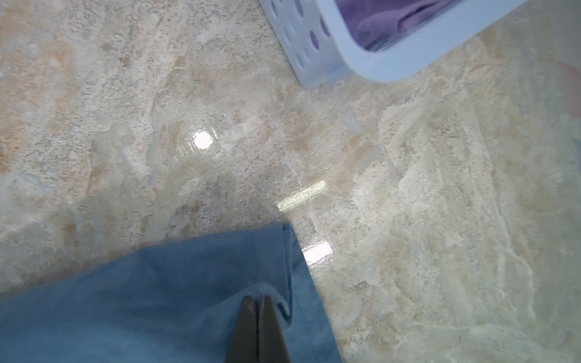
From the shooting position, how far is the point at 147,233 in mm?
155

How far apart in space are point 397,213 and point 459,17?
13.1cm

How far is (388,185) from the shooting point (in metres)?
0.186

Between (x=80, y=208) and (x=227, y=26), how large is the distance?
0.152 metres

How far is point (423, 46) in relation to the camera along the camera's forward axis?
0.284ft

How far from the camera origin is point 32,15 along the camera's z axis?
0.398ft

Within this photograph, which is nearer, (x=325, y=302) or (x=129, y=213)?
(x=129, y=213)

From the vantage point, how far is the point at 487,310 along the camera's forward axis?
0.735 ft

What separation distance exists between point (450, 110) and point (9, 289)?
0.340m

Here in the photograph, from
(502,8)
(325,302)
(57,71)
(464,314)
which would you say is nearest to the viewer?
(502,8)

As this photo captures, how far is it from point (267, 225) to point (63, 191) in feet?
0.466

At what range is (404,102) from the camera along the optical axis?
6.99 inches

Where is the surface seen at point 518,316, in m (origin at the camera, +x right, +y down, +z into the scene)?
(0.196, 0.110, 0.232)

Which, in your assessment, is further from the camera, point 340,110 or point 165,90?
point 340,110

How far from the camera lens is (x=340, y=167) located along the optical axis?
0.577ft

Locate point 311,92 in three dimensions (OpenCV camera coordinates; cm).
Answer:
(1.3, -5.7, 16.3)

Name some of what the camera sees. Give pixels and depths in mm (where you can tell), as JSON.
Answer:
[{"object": "blue t-shirt", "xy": [123, 309]}, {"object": "pale blue perforated basket", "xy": [356, 65], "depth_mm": 82}]

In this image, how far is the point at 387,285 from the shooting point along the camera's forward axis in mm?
201
